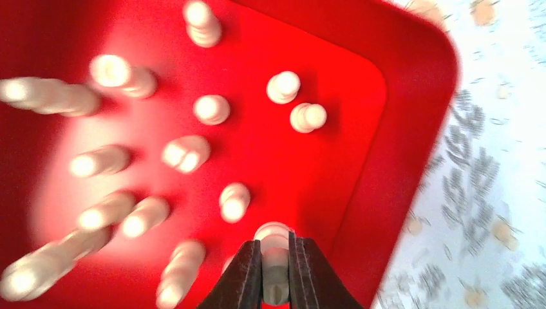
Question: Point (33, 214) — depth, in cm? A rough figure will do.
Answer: 15 cm

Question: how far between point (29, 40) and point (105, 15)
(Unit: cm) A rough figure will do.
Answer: 4 cm

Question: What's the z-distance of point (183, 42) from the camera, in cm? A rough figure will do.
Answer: 14 cm

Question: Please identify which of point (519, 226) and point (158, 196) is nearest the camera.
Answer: point (158, 196)

